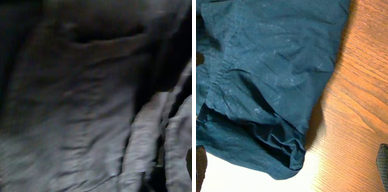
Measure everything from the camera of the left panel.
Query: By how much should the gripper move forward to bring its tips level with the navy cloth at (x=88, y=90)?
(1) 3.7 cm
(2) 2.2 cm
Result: (2)
